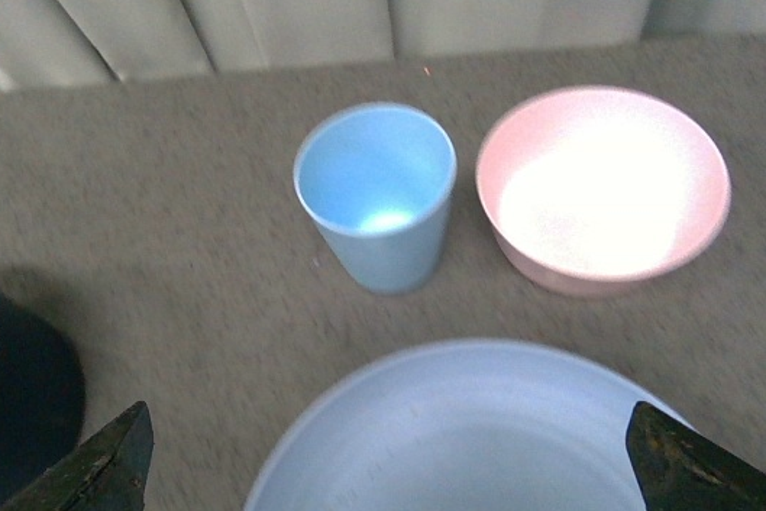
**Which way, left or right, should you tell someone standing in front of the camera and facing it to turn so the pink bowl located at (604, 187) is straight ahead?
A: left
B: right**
A

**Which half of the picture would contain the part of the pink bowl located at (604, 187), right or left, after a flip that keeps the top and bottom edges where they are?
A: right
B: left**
B

